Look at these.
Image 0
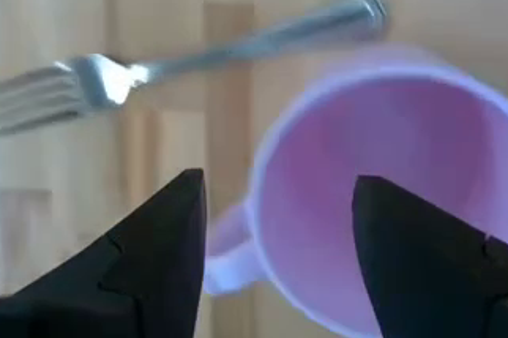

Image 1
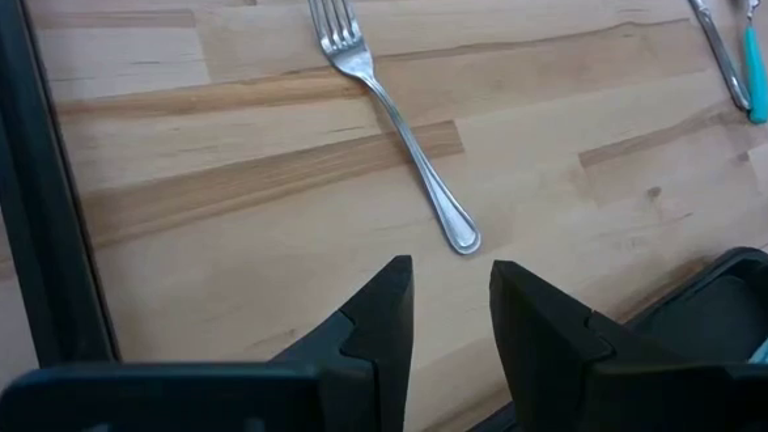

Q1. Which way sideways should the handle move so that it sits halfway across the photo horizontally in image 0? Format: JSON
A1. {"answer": "left"}

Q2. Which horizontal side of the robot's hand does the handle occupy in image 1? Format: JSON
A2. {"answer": "right"}

